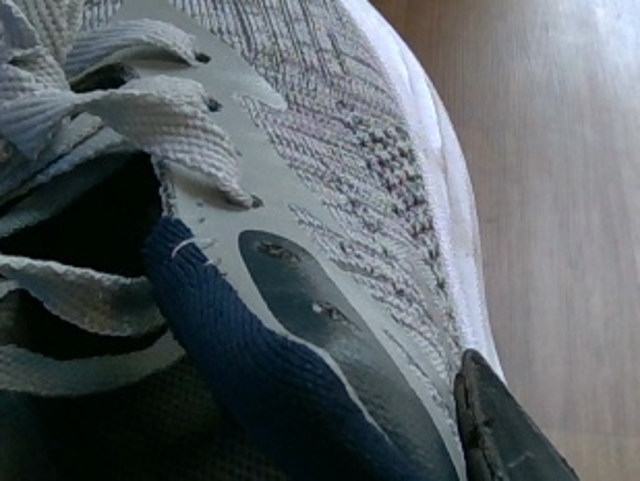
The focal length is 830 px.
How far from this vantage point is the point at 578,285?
69.5 cm

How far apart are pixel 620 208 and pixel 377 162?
2.240ft

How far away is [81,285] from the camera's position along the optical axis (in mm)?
106

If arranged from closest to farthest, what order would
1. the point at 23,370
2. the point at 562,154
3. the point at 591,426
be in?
the point at 23,370
the point at 591,426
the point at 562,154

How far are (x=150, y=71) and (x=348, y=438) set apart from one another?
7.6cm

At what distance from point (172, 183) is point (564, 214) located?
0.691 m

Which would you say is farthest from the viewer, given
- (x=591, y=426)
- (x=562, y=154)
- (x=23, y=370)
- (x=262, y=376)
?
(x=562, y=154)

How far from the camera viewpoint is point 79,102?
0.110 metres

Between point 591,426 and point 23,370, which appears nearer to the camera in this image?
point 23,370

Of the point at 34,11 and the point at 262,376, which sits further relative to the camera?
the point at 34,11

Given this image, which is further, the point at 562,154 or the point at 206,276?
the point at 562,154

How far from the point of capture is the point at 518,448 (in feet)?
0.245

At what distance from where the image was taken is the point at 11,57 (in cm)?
12.2

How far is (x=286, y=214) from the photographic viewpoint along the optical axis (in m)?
0.098

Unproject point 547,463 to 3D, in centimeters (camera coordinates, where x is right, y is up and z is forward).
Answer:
(2.0, -2.0, 7.4)

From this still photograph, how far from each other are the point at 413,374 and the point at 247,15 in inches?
3.52

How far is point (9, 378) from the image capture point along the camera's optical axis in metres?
0.115

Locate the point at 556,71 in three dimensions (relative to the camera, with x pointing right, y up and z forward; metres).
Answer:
(0.258, 0.185, 0.879)

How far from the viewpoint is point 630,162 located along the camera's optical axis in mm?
790

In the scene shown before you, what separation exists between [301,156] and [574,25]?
0.908 meters

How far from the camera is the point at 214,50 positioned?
137mm

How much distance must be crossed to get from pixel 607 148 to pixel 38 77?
75.9cm

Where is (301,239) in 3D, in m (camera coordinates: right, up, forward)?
(-0.002, 0.000, 0.093)
